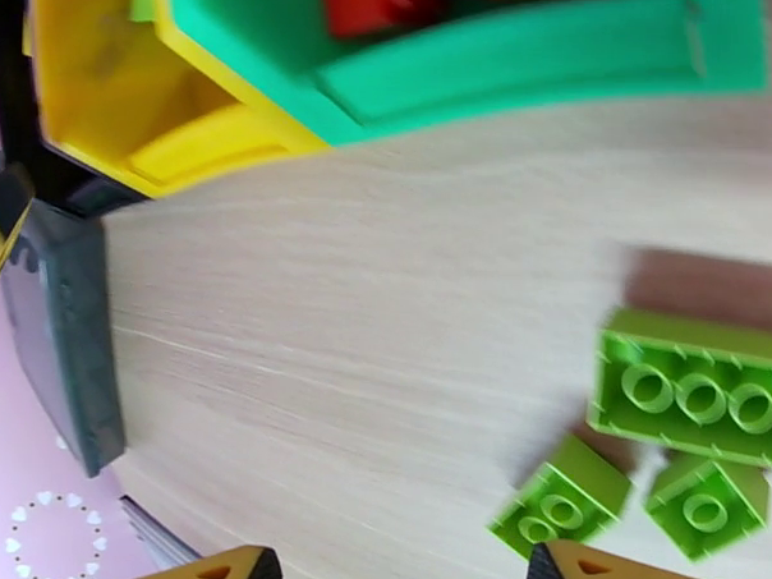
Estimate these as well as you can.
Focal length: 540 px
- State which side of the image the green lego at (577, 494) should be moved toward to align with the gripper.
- Left
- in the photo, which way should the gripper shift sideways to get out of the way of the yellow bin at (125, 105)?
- Right
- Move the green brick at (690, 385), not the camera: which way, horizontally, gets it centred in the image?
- Left
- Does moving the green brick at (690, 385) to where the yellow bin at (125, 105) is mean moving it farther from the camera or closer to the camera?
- Farther
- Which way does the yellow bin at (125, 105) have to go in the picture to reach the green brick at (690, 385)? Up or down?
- Down
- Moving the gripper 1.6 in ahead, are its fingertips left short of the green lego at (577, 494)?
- Yes
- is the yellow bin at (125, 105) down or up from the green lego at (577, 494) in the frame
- Up
